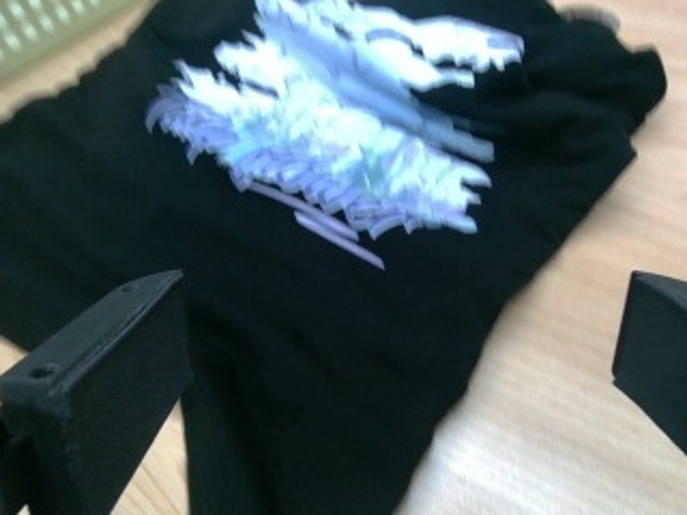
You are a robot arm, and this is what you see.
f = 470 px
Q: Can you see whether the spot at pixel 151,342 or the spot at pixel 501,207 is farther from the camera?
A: the spot at pixel 501,207
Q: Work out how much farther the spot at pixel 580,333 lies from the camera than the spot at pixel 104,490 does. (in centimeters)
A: 12.4 cm
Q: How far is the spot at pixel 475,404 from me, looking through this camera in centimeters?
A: 17.7 cm
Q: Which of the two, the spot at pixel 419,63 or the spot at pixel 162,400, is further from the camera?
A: the spot at pixel 419,63
